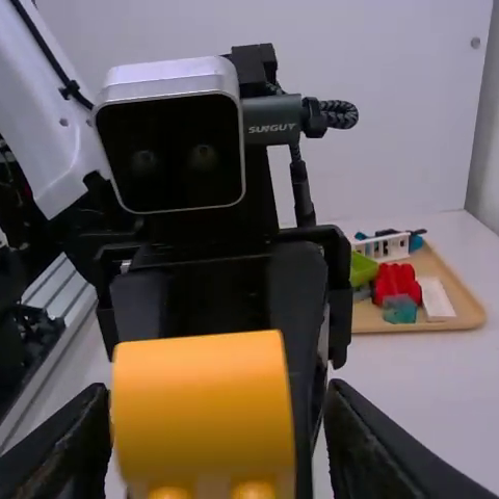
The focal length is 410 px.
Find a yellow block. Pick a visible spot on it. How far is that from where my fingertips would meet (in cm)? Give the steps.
Where the fingertips would meet: at (218, 403), depth ~ 9.5 cm
Yellow block: at (201, 402), depth ~ 7.2 cm
Forward = object depth - fingertip depth = 7.2 - 9.5 = -2.3 cm
Right of the fingertips ~ -0.3 cm
Down from the fingertips ~ -0.9 cm
Straight-line distance = sqrt(forward**2 + right**2 + down**2) = sqrt((-2.3)**2 + (-0.3)**2 + (-0.9)**2) = 2.5 cm
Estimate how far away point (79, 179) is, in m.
0.25
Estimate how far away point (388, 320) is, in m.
0.53
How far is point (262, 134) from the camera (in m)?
0.13
